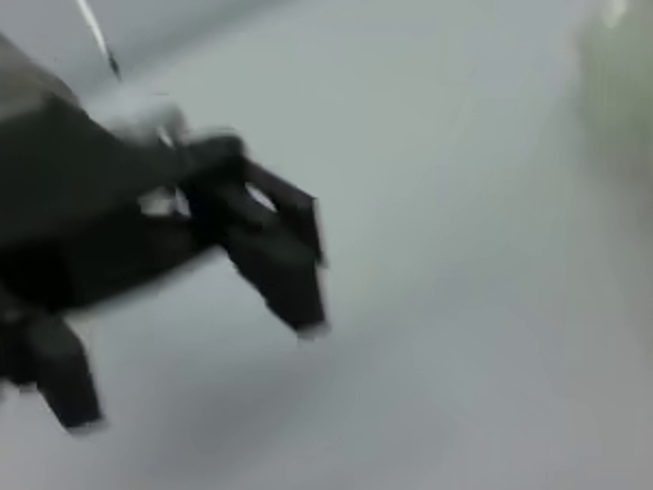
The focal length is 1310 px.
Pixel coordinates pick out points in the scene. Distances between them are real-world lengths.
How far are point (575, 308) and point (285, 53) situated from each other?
13.87 inches

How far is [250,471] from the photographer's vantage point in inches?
19.69

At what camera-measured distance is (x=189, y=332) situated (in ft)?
1.936

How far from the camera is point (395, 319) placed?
0.547 meters

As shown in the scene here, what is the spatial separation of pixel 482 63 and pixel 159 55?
288 millimetres

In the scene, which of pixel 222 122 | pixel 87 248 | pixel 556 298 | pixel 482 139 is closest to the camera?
pixel 87 248

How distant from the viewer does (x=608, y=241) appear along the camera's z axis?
54.4 cm

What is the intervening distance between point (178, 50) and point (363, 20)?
13.4 cm

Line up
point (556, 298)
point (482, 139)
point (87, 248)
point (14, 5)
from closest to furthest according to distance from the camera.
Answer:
1. point (87, 248)
2. point (556, 298)
3. point (482, 139)
4. point (14, 5)

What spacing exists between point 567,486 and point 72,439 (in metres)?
0.217

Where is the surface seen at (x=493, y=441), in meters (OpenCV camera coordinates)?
(0.059, 0.069, 0.470)

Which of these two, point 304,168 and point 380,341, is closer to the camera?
point 380,341

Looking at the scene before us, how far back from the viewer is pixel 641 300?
19.94 inches

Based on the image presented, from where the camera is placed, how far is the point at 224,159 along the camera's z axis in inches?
14.67

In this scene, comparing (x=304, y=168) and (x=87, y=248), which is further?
(x=304, y=168)

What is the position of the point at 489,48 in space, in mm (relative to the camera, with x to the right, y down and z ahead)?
(90, -109, 725)

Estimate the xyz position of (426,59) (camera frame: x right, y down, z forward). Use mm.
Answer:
(57, -105, 741)

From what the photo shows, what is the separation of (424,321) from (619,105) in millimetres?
124

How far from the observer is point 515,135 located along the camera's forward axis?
2.096 feet

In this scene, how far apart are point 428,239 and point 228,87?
25.3cm

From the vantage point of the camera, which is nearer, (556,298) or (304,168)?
(556,298)

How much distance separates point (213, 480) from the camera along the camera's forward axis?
0.504m

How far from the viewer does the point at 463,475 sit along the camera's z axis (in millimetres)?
461
